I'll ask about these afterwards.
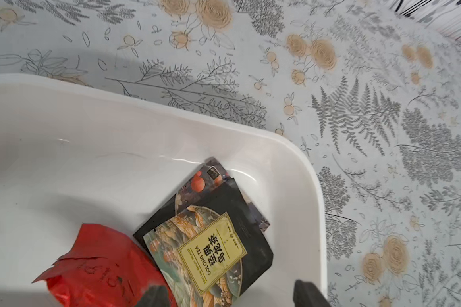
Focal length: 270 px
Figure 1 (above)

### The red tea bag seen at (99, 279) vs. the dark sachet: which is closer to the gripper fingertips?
the red tea bag

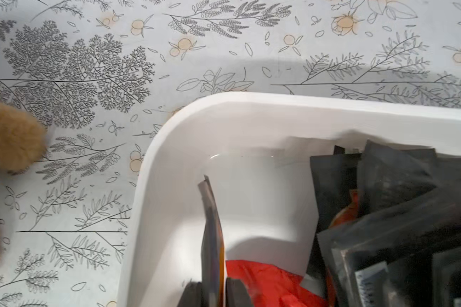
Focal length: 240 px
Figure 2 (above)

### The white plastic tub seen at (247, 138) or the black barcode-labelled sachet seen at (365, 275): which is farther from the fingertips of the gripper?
the white plastic tub

